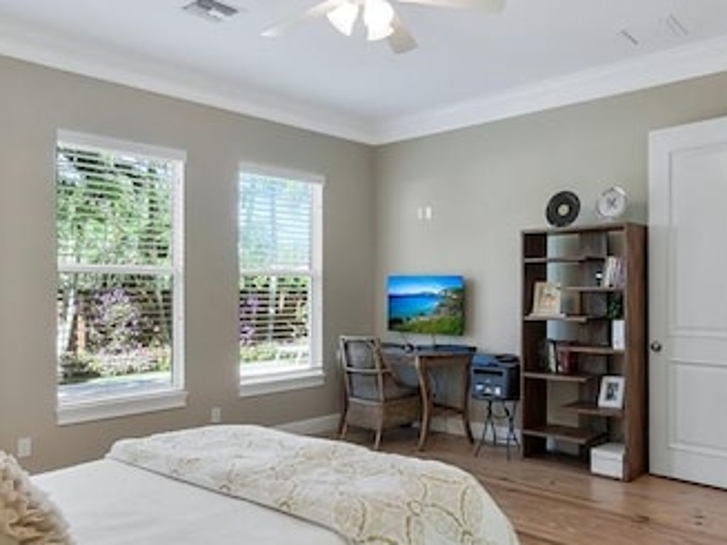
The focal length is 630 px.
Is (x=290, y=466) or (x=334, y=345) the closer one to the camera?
(x=290, y=466)

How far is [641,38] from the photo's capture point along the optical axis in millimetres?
3916

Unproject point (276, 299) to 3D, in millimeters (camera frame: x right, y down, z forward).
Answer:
(-704, 233, 5516)

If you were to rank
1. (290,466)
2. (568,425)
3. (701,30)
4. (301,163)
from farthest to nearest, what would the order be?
(301,163), (568,425), (701,30), (290,466)

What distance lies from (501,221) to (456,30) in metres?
1.80

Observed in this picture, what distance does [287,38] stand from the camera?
4117mm

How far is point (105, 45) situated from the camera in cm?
439

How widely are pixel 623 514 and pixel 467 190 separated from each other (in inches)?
118

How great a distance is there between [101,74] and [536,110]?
10.4 ft

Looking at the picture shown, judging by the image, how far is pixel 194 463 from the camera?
2359 mm

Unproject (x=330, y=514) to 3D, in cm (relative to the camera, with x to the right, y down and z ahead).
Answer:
(-9, 69, 179)

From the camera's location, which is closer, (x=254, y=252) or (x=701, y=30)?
(x=701, y=30)

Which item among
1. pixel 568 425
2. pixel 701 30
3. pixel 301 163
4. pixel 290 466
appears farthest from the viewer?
pixel 301 163

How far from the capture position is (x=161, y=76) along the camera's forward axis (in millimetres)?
4736

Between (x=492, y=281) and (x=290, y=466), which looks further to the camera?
(x=492, y=281)

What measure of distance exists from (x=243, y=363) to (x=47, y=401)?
1.46 metres

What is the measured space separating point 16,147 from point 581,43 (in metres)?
3.58

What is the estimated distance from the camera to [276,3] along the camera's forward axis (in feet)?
11.9

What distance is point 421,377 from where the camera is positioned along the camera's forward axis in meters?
5.03

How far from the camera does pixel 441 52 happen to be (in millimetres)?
4269

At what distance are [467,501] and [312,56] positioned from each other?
10.9 ft

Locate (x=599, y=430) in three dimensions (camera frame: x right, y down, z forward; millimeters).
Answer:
(1774, 1180, 4521)

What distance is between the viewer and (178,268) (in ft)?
15.9
